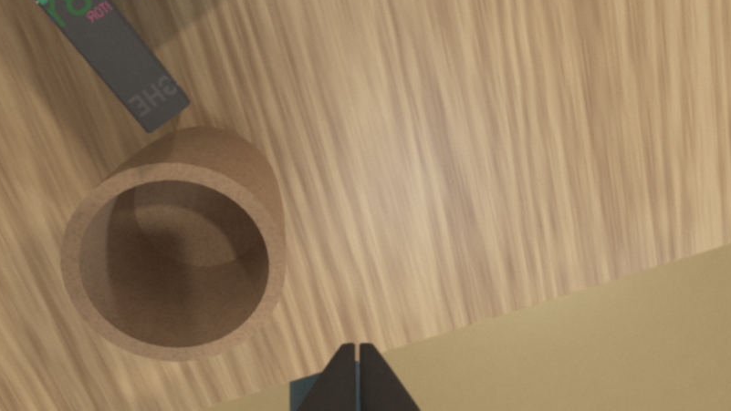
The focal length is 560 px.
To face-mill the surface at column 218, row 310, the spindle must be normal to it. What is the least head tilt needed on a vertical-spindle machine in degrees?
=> 89 deg
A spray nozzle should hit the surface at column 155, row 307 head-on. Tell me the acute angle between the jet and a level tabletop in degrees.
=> 1 deg
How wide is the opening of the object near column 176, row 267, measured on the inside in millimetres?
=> 48 mm
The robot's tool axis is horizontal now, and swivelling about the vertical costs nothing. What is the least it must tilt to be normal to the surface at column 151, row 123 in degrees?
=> 78 deg
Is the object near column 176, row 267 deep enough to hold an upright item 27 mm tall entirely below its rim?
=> Yep
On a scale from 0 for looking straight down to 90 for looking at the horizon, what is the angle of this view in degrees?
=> 20 deg
